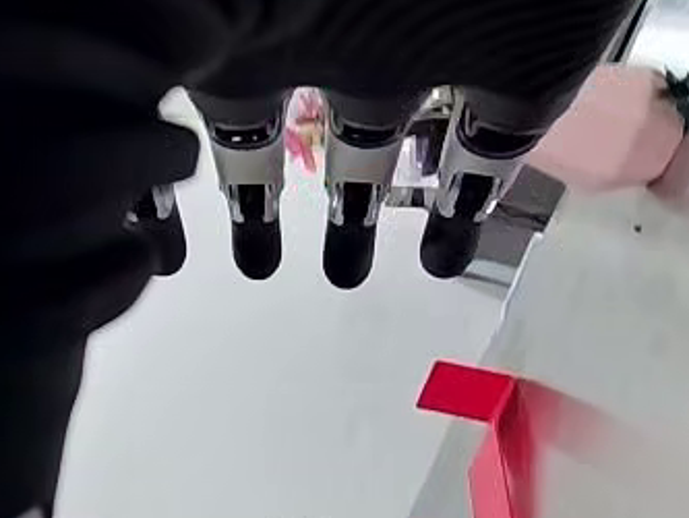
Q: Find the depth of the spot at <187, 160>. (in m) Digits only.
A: 0.068
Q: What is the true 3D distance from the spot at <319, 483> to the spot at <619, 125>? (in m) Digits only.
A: 0.863
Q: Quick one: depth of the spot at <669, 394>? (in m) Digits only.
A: 0.299
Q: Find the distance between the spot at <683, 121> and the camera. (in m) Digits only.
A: 0.363
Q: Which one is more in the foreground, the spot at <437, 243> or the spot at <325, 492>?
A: spot at <437, 243>
